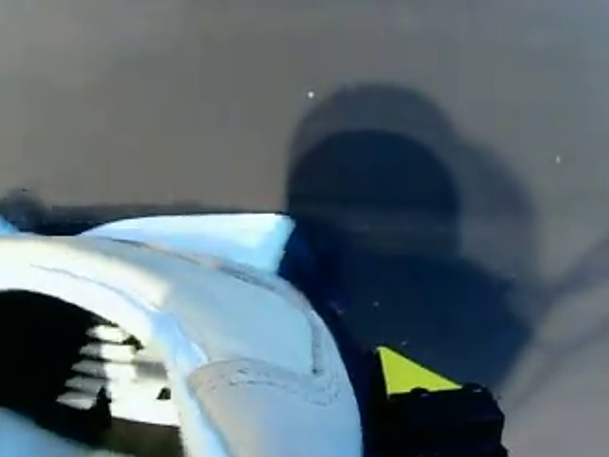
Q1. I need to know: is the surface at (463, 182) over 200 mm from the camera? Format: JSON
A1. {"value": false}

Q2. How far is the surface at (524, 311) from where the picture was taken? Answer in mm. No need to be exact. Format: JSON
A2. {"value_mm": 142}

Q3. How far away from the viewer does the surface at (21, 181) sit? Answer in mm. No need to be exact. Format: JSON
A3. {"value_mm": 176}

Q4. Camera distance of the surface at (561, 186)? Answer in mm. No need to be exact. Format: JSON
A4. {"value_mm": 138}

